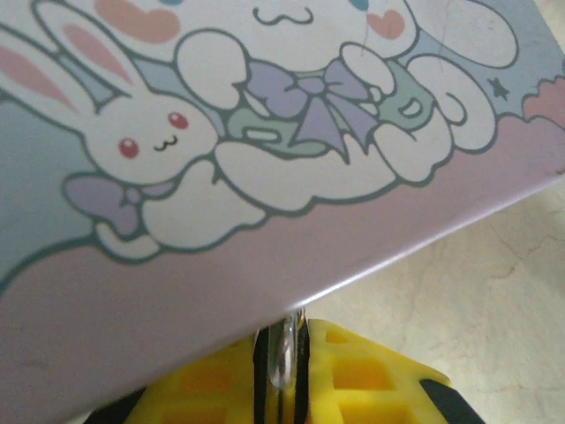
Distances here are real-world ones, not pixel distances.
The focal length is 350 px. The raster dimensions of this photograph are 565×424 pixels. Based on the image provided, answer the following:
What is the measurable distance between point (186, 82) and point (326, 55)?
2.6 cm

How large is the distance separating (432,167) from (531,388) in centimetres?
16.6

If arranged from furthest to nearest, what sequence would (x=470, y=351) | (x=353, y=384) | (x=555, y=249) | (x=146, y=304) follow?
(x=555, y=249) → (x=470, y=351) → (x=353, y=384) → (x=146, y=304)

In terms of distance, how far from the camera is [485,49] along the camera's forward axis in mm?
75

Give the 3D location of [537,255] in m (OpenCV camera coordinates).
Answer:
(0.148, 0.024, 0.195)

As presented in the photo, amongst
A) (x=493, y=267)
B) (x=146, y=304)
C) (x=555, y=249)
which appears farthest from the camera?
(x=555, y=249)

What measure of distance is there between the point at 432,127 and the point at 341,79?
19 mm

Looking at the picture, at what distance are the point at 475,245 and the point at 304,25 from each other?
156 millimetres

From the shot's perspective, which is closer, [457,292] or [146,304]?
[146,304]

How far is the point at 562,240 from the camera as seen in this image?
0.693 feet

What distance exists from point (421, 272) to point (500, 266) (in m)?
0.057

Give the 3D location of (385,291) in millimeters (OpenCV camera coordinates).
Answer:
(45, 32, 143)

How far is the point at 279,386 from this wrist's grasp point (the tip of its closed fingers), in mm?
27

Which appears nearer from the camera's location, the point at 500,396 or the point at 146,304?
the point at 146,304

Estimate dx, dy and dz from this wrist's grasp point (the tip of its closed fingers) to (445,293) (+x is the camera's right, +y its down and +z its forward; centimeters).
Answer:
(7.6, 0.2, 6.4)

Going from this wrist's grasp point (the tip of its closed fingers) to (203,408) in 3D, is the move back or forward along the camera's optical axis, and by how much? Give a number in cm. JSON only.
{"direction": "back", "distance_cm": 3.6}

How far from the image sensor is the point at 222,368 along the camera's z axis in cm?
6.8

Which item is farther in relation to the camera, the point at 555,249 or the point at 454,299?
the point at 555,249

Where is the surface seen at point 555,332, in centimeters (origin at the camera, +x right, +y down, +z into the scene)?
(14.9, 6.4, 18.3)

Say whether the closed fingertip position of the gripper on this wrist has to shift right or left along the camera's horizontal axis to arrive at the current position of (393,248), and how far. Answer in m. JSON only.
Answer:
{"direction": "right", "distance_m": 0.018}

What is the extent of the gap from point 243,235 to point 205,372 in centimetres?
3.2

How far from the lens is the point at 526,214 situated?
20.2cm

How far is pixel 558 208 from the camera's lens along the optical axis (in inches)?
8.61

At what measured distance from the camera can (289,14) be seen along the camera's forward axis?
62 mm

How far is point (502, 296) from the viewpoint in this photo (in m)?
0.173

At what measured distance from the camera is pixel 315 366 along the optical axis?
2.65 inches

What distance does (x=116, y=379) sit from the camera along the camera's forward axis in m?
0.043
